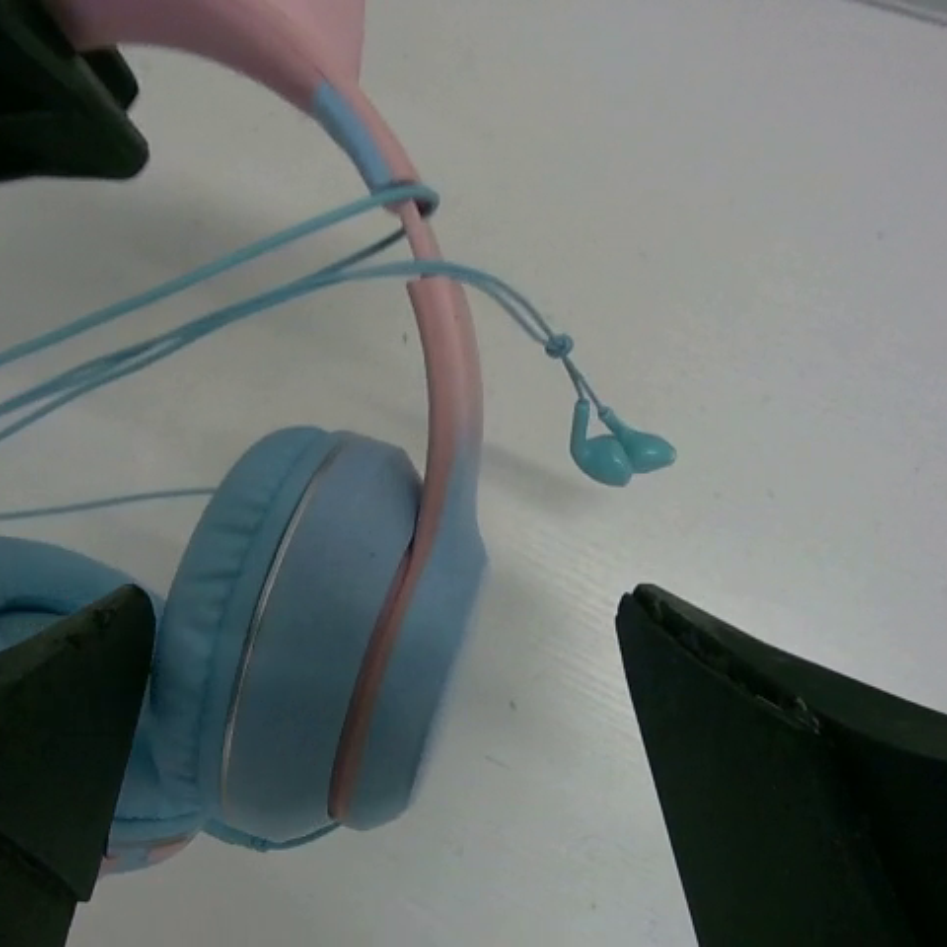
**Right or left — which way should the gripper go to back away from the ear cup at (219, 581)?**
right

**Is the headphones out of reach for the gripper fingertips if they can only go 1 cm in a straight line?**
yes

